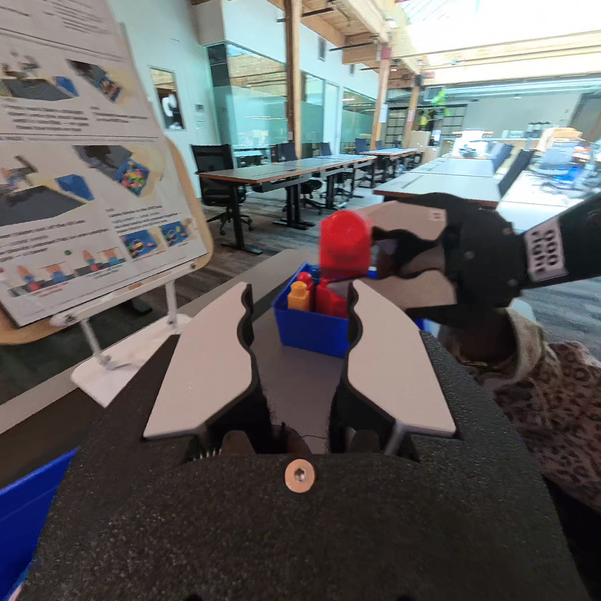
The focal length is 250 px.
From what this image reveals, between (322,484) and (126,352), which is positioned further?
(126,352)

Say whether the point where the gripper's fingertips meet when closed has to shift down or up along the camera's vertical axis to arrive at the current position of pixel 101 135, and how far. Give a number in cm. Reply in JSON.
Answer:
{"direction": "up", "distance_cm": 21.8}

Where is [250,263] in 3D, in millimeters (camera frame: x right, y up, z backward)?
(-501, 377, -2544)

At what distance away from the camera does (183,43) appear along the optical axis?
13.734 feet

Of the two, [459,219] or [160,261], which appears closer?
[459,219]

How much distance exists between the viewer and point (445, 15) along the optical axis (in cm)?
430.9

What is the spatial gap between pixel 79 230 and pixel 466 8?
22.166 ft

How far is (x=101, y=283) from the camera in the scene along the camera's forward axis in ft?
1.169

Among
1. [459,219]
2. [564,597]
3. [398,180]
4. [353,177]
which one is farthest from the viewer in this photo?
[353,177]

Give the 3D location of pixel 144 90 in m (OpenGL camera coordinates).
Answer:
(-0.243, 0.327, -0.392)

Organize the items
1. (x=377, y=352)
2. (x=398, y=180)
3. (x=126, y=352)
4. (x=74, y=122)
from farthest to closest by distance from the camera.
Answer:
(x=398, y=180) → (x=126, y=352) → (x=74, y=122) → (x=377, y=352)

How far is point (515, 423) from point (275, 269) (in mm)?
669

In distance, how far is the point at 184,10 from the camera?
4043 mm

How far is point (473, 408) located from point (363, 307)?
0.050m

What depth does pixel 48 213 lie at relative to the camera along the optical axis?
1.010 ft

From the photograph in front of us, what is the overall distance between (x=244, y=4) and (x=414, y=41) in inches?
124.17

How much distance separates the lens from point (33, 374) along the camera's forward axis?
1.339 meters

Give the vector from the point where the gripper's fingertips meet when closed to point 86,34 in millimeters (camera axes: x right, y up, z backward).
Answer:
(-285, 345, -192)

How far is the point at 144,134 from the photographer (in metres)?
0.392

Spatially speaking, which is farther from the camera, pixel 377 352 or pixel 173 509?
pixel 377 352

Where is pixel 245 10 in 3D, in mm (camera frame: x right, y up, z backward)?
(-928, 4896, -4261)

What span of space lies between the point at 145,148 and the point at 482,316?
0.497 m

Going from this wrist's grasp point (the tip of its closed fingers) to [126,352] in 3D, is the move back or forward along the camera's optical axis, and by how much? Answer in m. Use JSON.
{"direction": "forward", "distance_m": 0.342}

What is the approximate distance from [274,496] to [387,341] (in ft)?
0.189

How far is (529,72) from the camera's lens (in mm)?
4550

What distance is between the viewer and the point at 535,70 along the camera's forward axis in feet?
14.756

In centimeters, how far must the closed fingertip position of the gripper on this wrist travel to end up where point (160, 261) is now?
36.8
